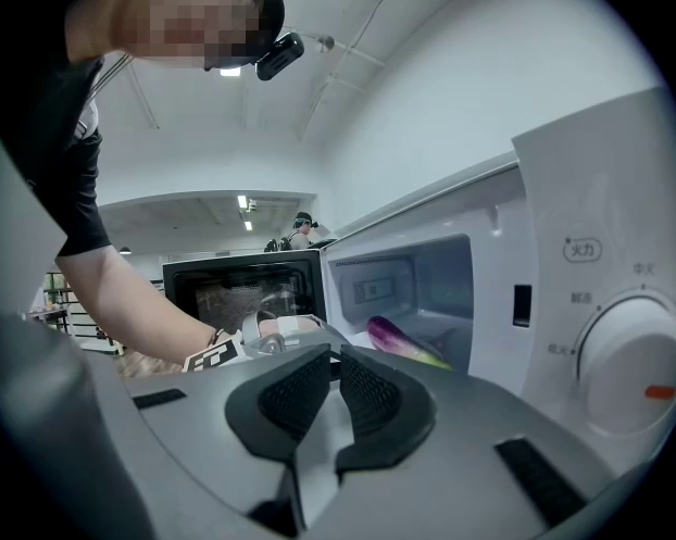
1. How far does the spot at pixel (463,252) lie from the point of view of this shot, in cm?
I'd say 29.5 cm.
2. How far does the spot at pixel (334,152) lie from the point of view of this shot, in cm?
I'd say 221.4 cm.
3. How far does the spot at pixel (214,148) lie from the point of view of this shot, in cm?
I'd say 177.3 cm.
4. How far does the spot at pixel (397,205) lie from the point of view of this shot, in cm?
I'd say 145.4 cm.
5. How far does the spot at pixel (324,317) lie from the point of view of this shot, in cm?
I'd say 36.1 cm.
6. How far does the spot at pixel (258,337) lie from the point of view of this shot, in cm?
I'd say 15.5 cm.
